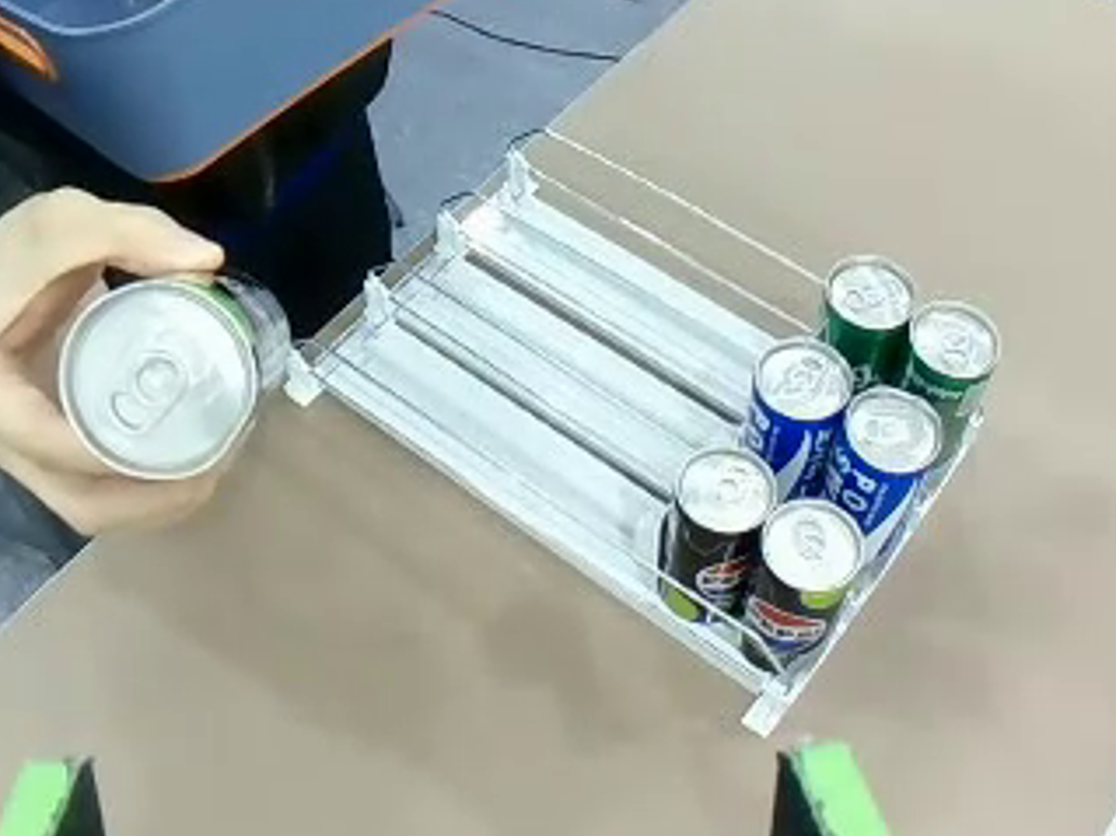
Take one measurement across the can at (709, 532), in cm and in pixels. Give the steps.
Physical size ≈ 4.7 cm
Endpoints: (667, 517), (752, 549)
Apparent size = √((752 - 667)² + (549 - 517)²) = 91 px
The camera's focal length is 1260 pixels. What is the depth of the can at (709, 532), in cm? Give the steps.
Depth = focal length · physical size / apparent size = 1260 · 4.7 / 91 = 65.1 cm
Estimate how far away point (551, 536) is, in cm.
74.4
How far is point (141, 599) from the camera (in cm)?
74.7
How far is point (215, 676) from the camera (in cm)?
71.5
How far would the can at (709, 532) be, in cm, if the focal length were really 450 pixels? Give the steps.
Depth = focal length · physical size / apparent size = 450 · 4.7 / 91 = 23.2 cm
